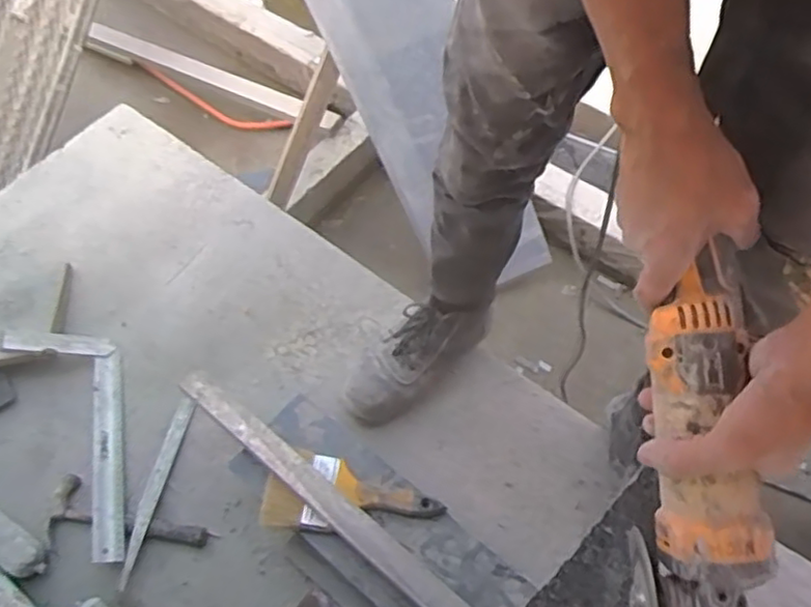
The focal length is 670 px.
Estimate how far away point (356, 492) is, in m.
0.87
